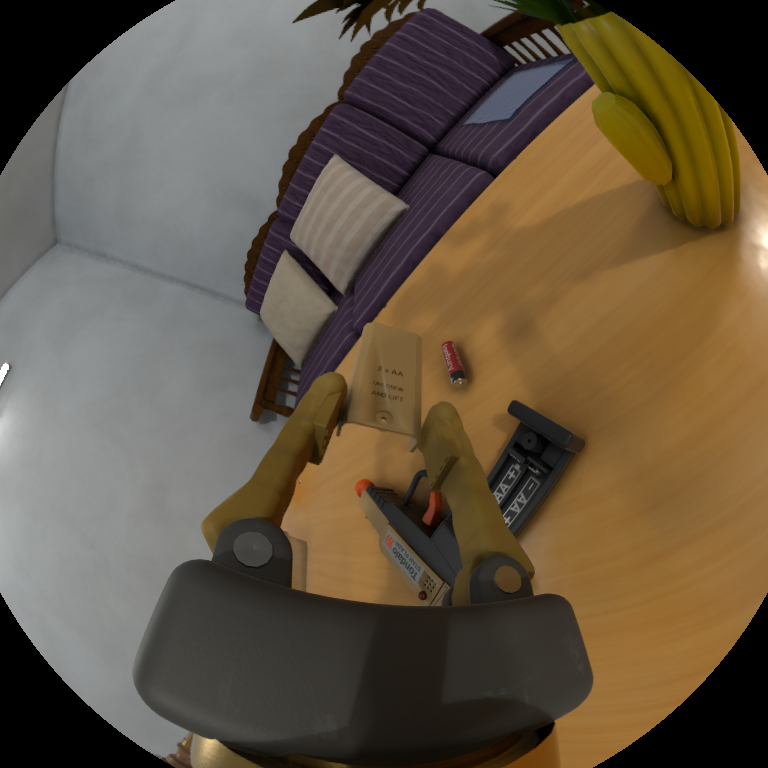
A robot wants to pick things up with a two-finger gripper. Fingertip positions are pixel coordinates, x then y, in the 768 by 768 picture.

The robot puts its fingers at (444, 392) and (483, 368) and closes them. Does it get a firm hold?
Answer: Yes

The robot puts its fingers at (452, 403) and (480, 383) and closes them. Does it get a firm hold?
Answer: No

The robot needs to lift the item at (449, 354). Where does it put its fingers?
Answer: [[446, 374], [471, 354]]

